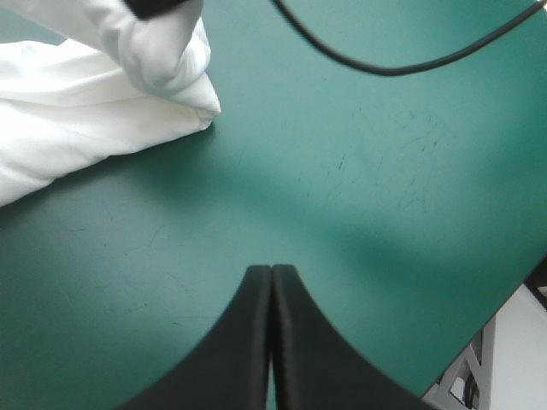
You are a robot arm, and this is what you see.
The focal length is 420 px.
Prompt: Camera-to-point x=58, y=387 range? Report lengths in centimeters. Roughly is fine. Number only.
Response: 35

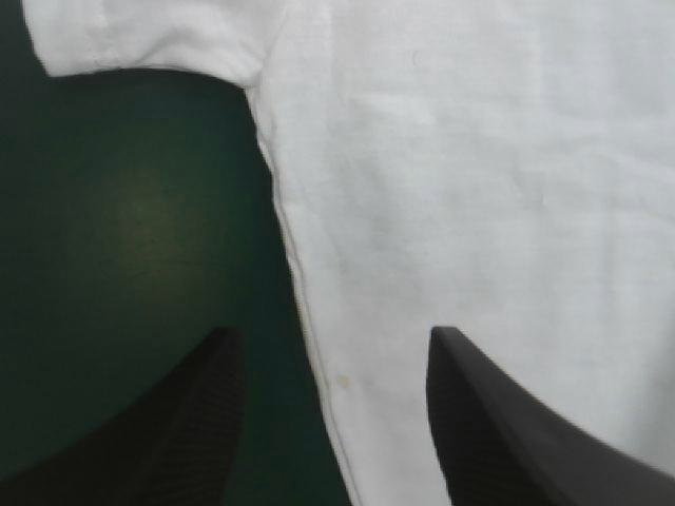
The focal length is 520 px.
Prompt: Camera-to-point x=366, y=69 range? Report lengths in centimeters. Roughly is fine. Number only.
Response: 15

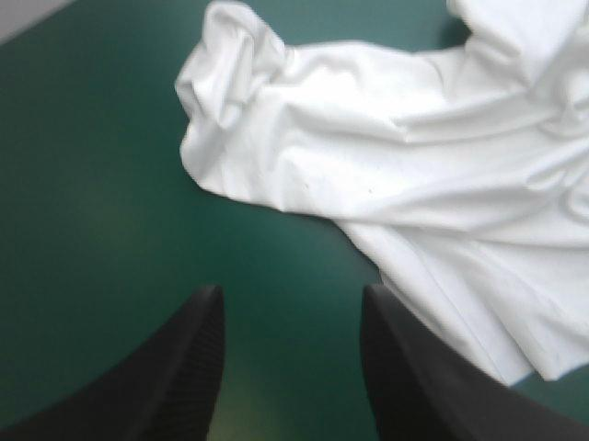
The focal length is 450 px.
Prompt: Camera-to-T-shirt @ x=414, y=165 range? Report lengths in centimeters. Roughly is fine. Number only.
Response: 37

